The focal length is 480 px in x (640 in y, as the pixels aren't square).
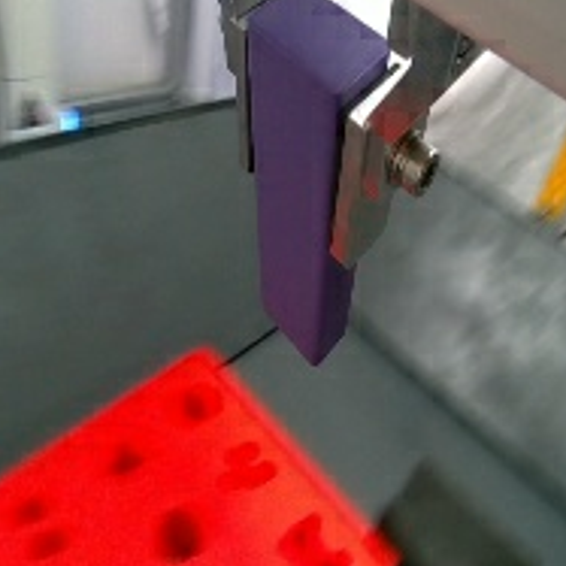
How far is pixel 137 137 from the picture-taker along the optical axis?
47.7 cm

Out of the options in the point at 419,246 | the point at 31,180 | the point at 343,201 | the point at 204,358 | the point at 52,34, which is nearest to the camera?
the point at 343,201

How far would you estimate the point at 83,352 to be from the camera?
0.418 m

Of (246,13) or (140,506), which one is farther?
(140,506)

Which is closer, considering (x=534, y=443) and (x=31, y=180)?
(x=31, y=180)

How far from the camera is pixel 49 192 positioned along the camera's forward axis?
411 millimetres

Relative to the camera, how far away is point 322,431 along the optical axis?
0.504 m

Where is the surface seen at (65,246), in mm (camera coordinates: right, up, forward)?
(-193, 24, 415)

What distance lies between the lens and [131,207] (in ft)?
1.520

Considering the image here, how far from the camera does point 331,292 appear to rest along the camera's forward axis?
0.522ft

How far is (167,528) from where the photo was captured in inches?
13.73

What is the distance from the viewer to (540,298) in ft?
1.868

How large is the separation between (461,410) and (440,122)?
0.324 meters

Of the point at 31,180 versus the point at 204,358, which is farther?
the point at 204,358

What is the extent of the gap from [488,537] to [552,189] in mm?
370

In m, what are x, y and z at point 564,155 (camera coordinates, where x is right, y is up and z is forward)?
(0.359, 0.122, 0.604)

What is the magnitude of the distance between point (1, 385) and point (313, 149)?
351 millimetres

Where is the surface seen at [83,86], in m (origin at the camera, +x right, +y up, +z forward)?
(-0.424, 0.313, 0.996)

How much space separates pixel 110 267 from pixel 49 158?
0.291 feet

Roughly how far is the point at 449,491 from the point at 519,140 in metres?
0.406

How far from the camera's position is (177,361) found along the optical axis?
1.471 feet

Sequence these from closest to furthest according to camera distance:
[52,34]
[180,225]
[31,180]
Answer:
1. [31,180]
2. [180,225]
3. [52,34]

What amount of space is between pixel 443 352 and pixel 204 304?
296 millimetres
